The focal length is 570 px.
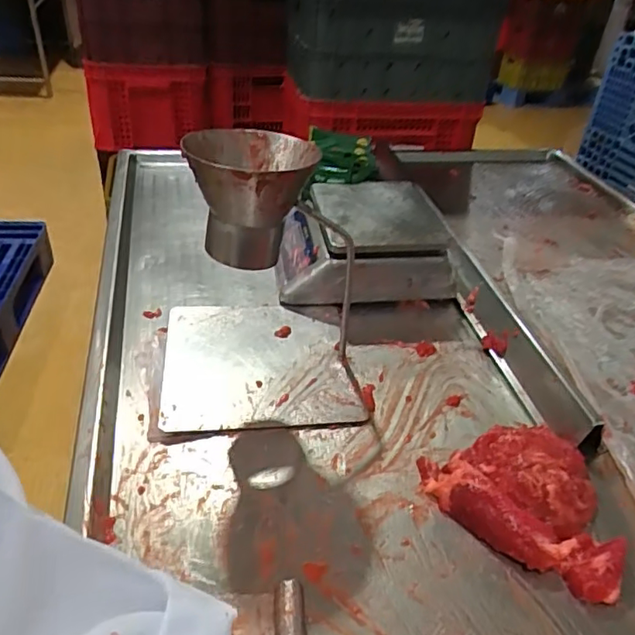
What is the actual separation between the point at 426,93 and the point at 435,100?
0.03 meters

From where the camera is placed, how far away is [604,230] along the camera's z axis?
121.1cm

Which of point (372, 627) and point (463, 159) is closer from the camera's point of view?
point (372, 627)

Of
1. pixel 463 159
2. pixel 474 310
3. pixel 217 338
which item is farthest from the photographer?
pixel 463 159

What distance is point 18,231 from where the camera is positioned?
88.75 inches

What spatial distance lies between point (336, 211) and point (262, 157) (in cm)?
25.1

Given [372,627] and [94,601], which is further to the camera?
[372,627]

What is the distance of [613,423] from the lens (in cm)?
71.0

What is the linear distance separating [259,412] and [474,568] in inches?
11.43

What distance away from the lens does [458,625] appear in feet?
1.62

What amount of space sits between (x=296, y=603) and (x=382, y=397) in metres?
0.30

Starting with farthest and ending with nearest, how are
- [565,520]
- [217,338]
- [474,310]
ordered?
1. [474,310]
2. [217,338]
3. [565,520]

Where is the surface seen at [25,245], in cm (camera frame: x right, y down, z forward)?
(-115.4, -28.6, 224.4)

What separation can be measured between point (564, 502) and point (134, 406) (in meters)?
0.50

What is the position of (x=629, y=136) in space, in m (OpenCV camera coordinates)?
(1.340, -0.777, 2.442)

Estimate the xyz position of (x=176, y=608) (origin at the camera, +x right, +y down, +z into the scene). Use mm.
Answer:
(-78, 162, 316)

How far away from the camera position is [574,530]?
57.0cm

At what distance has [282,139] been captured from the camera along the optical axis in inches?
25.85

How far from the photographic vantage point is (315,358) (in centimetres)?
77.7

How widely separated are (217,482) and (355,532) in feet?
0.51

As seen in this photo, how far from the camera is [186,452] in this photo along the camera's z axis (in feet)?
2.08

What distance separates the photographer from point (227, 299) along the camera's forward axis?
0.91 metres
